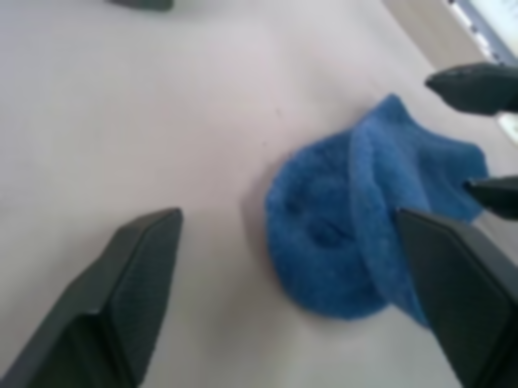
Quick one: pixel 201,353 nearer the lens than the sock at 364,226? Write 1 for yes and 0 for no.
1
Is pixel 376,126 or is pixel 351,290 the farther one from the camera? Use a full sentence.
When pixel 376,126 and pixel 351,290 are compared by camera distance, the farther is pixel 376,126.
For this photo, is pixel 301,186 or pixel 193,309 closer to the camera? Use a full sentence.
Of pixel 301,186 and pixel 193,309, the shallower in depth is pixel 193,309.
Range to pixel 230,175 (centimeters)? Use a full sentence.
The distance between the lens and pixel 230,175 is 12 centimetres.
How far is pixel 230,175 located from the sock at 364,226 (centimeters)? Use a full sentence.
The segment joining pixel 230,175 and the sock at 364,226 has a length of 5 centimetres.
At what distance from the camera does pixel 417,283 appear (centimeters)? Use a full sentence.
From the viewpoint of this photo, pixel 417,283 is 9 centimetres away.
